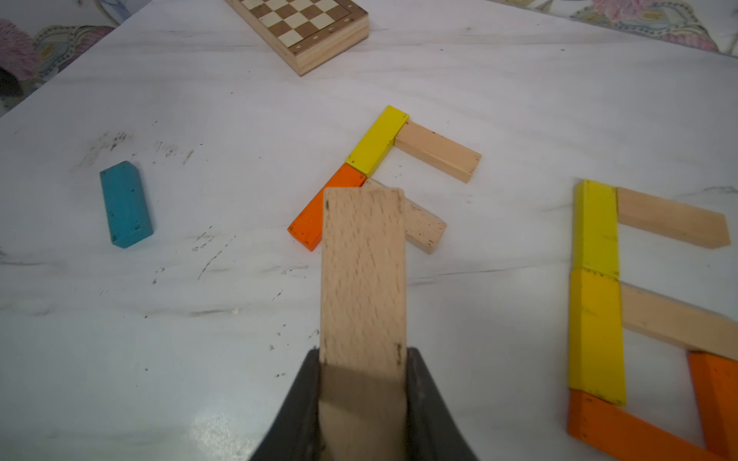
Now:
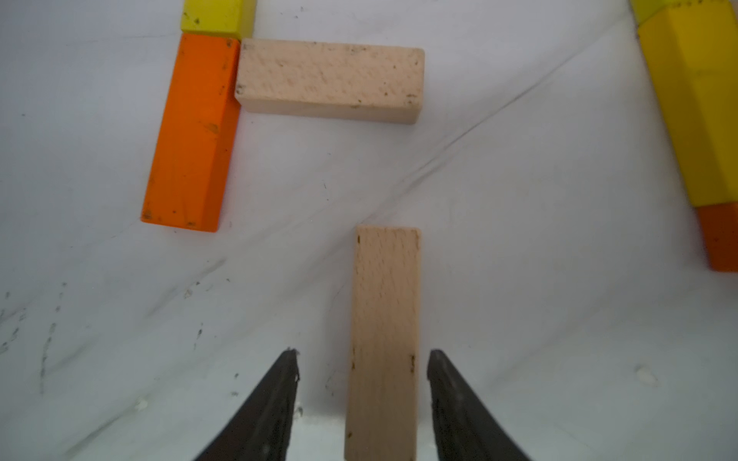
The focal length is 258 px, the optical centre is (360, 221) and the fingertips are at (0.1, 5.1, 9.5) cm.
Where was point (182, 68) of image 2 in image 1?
[336, 177]
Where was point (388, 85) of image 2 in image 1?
[422, 231]
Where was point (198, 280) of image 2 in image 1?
[291, 269]
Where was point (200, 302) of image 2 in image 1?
[287, 279]
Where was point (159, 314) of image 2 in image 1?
[266, 274]
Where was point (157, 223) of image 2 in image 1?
[292, 234]
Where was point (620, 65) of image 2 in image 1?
[553, 284]
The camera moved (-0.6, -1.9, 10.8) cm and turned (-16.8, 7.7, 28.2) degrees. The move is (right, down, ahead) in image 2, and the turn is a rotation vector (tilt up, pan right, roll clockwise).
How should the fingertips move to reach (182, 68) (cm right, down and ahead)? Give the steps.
In image 1: (336, 177)
Lens distortion: small
Without the rotation = (336, 177) rotated by (16.8, -7.7, -28.2) degrees = (258, 122)
Disparity in x = 258 − 182 = 76 px
Pixels from centre = 258 − 360 = -102 px
Depth = (focal length × move right − pixels from centre × move ahead) ÷ disparity = (258 × (-0.6) − (-102) × 10.8) ÷ 76 = (-154.8 − (-1101.6)) ÷ 76 = 946.8 ÷ 76 = 12.5 cm
Right of the camera ≈ -8.7 cm
Down from the camera ≈ -6.9 cm
From the fingertips = (right, down, depth) − fingertips = (-8.7, -6.9, 12.5) − (0.1, 5.1, 9.5) = (-8.8, -12.0, 3.0) cm
Between the fingers? no
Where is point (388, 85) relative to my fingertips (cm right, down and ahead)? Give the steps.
In image 1: (422, 231)
Lens distortion: small, but non-square pixels can throw off triangulation
Depth by eye ≈ 11.7 cm
Right of the camera ≈ 1.3 cm
Down from the camera ≈ -5.8 cm
From the fingertips = (right, down, depth) − fingertips = (1.3, -5.8, 11.7) − (0.1, 5.1, 9.5) = (1.2, -10.9, 2.2) cm
Between the fingers? no
